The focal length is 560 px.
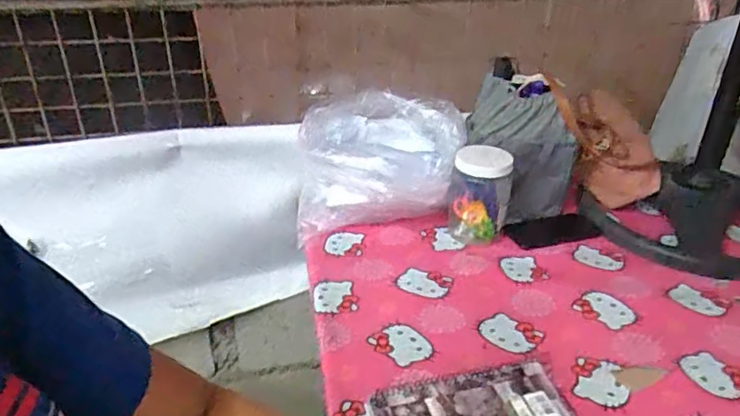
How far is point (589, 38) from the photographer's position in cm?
118.8

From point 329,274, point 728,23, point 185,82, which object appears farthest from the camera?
point 728,23

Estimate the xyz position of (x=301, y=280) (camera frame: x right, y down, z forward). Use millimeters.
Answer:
(-140, 147, 1137)

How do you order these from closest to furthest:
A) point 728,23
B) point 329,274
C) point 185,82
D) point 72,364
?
point 72,364, point 329,274, point 185,82, point 728,23

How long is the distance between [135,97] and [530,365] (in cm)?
78.3

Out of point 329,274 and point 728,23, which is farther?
point 728,23

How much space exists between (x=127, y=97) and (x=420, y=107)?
0.520 metres

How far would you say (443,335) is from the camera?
0.771 m

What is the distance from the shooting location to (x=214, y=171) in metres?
1.074

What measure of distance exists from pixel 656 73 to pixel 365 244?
0.856 meters

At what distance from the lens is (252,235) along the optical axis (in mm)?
1125

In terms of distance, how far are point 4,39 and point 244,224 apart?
1.644 ft

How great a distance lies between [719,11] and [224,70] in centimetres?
107.5

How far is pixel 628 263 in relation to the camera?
3.066ft

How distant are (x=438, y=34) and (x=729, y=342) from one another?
2.731ft

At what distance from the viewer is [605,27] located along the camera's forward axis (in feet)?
3.899

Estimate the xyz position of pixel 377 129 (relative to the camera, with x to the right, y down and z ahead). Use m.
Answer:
(0.014, -0.147, 1.048)

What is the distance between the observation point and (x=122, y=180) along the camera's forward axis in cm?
106.0

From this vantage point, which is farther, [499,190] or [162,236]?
[162,236]

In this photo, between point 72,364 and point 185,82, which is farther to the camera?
point 185,82

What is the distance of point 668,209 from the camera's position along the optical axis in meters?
1.045

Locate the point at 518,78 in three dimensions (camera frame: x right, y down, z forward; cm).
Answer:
(26.6, -23.2, 99.8)

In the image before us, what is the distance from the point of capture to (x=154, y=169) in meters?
1.060
